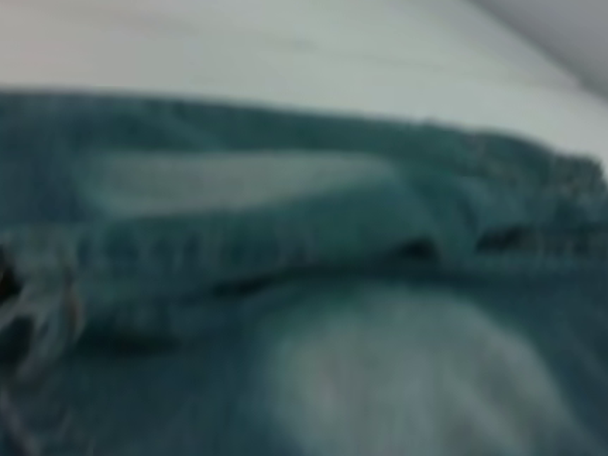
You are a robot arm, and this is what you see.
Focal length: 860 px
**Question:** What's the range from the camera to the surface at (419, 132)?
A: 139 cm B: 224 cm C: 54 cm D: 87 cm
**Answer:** C

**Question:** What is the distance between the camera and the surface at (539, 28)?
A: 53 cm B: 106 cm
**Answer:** B

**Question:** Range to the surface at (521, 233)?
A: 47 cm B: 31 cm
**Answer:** A

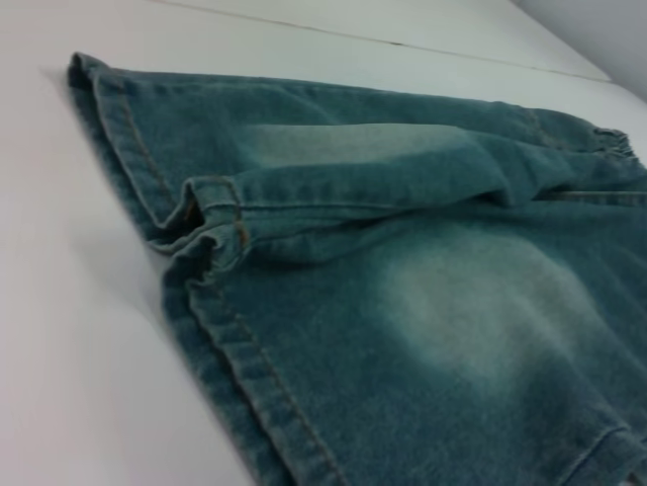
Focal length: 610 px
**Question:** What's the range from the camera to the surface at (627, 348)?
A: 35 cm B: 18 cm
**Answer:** A

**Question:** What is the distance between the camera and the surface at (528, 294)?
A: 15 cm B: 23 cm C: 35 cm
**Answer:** C

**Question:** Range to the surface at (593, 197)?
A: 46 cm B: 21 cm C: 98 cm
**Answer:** A

